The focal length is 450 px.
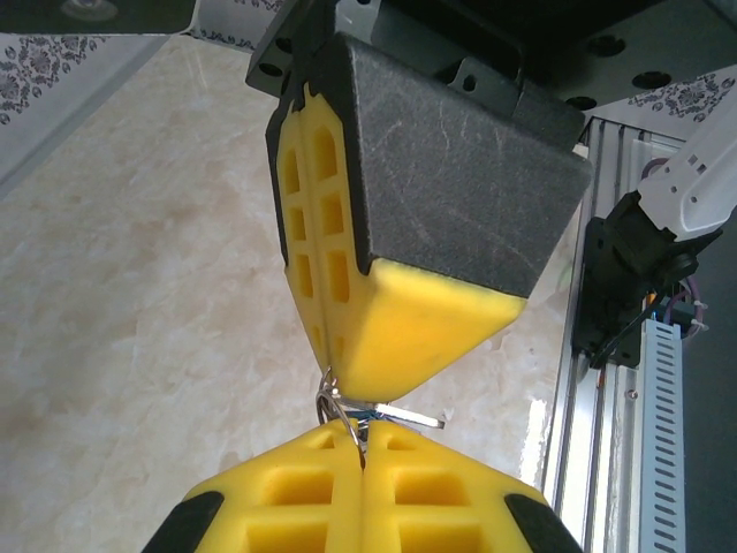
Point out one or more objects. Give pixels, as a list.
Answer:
- key (405,417)

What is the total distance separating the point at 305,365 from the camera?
476 millimetres

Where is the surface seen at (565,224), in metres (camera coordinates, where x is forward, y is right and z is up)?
(0.091, 0.041, 0.011)

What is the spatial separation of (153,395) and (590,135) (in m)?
0.70

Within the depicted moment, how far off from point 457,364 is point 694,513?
25.3 centimetres

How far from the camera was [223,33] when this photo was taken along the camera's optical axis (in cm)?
82.7

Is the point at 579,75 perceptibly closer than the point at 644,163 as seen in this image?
Yes

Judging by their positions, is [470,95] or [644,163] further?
[644,163]

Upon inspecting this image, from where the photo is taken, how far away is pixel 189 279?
1.714 feet

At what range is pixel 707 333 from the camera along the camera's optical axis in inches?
20.43

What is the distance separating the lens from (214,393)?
456 millimetres

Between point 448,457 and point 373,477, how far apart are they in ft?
0.05

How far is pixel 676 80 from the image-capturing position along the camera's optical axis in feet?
0.29

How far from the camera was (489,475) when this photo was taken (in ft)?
0.23

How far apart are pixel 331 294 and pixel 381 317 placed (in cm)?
1.6

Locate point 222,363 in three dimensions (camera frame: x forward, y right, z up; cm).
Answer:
(47.2, -14.4, -8.7)

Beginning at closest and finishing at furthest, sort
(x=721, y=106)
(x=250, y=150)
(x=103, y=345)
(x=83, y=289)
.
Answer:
(x=721, y=106)
(x=103, y=345)
(x=83, y=289)
(x=250, y=150)

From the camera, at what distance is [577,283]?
1.793ft
